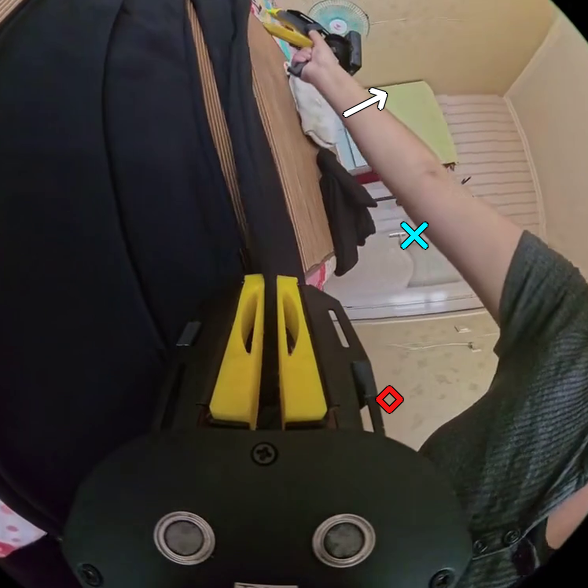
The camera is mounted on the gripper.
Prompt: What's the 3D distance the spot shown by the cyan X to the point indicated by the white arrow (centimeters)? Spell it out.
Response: One hundred seventy-six centimetres.

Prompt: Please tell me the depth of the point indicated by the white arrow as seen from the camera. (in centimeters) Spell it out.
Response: One hundred eighty-one centimetres.

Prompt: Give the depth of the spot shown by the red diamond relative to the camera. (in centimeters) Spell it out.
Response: One hundred eleven centimetres.

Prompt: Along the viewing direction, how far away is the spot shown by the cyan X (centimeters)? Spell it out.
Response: Two hundred fifty-two centimetres.

